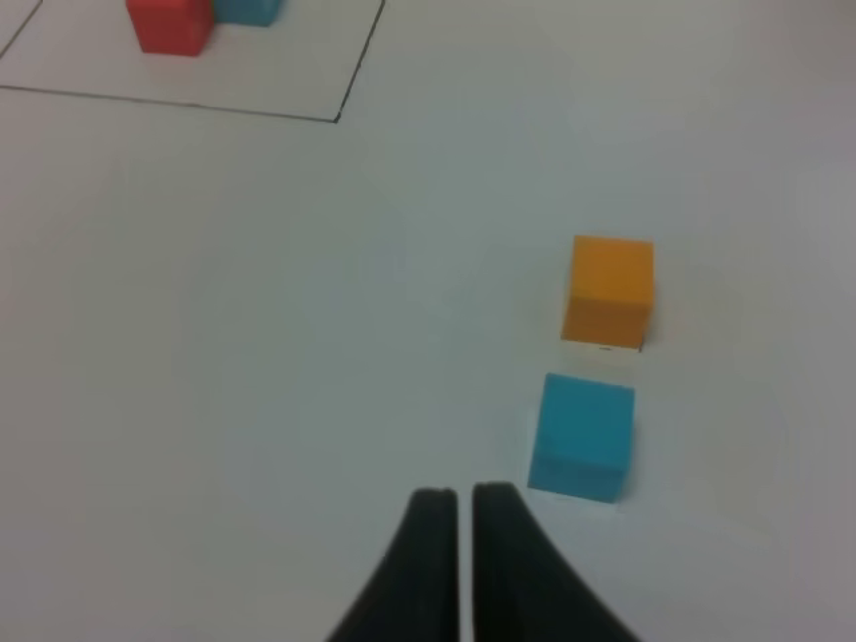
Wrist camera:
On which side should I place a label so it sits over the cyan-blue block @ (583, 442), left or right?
Right.
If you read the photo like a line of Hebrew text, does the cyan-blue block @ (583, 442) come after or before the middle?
Before.
